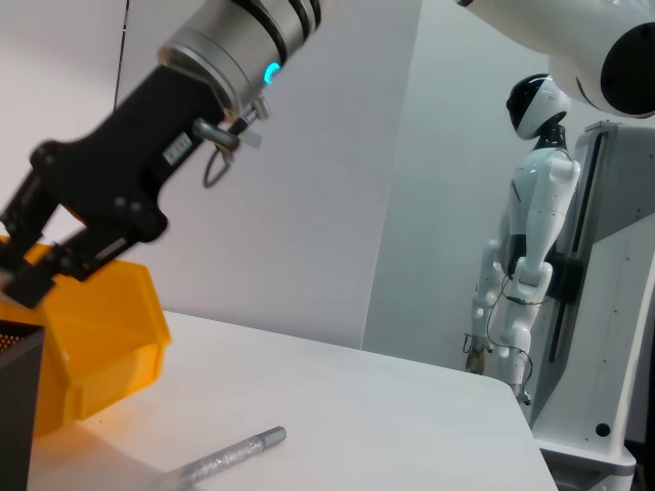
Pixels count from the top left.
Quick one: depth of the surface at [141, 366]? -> 51 cm.
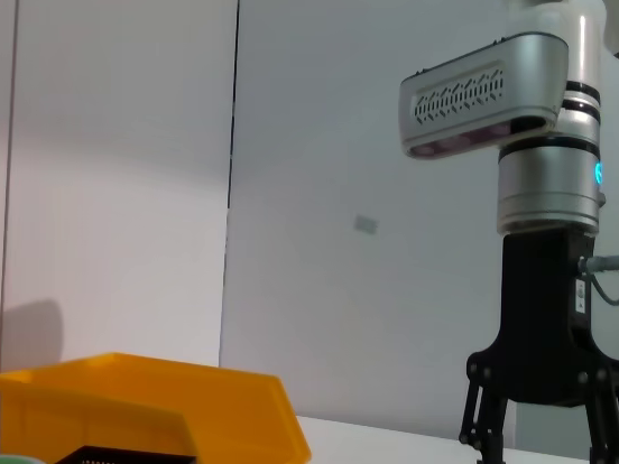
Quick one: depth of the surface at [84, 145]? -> 67 cm.
